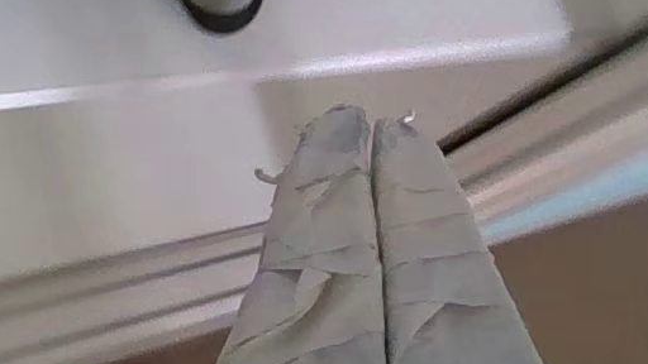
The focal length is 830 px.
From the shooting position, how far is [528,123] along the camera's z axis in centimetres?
71.9

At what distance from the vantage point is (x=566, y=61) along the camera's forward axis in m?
0.69

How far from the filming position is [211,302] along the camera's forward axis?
923 millimetres

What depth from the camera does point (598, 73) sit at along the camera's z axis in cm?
66.6

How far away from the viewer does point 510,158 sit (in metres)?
0.73

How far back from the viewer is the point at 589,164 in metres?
0.67
